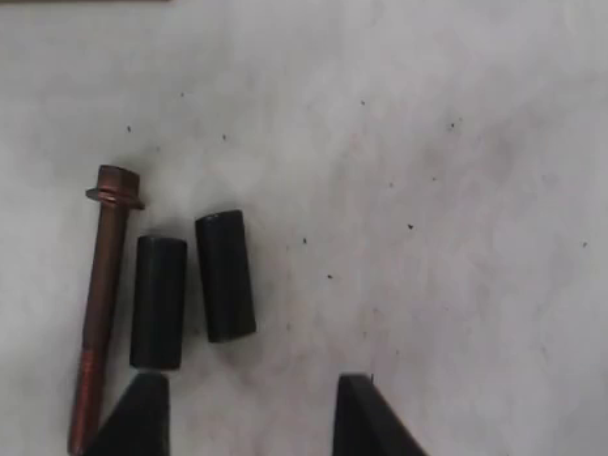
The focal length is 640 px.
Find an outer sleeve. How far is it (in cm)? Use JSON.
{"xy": [225, 275], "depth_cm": 20.5}
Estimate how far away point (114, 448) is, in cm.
9.1
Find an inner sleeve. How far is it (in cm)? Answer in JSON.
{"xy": [158, 299], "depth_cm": 19.8}
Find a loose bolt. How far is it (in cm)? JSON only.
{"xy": [103, 311], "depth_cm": 20.4}
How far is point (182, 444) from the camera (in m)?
0.213
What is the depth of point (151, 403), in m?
0.102
